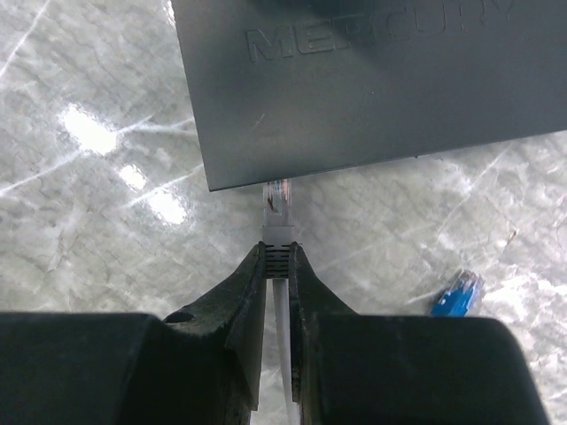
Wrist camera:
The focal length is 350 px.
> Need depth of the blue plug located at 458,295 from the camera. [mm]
173mm
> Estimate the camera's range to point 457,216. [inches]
6.6in
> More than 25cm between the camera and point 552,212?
No
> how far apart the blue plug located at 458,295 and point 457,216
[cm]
4.0cm
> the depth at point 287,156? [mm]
132mm
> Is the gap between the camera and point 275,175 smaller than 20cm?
Yes
